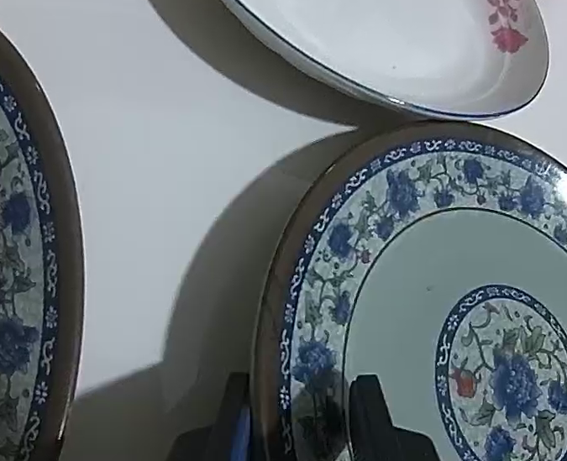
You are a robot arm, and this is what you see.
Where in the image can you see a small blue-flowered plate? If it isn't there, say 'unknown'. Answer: <489, 342>
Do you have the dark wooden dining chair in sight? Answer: No
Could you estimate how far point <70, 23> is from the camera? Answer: 15.7 centimeters
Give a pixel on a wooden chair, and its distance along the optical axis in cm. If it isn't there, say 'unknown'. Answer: unknown
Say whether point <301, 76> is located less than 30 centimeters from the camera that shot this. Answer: Yes
